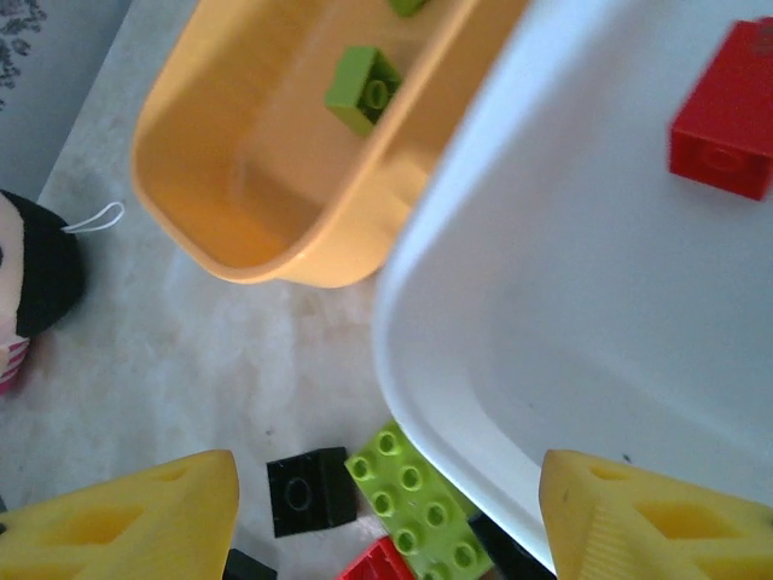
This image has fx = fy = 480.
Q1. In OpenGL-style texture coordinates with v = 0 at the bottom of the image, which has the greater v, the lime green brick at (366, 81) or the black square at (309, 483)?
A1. the lime green brick

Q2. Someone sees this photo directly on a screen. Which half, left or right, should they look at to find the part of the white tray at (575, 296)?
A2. right

